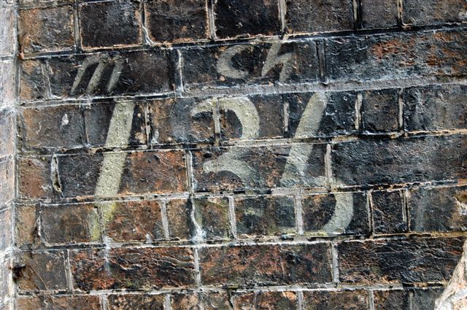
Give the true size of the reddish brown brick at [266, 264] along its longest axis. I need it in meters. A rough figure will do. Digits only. 0.2
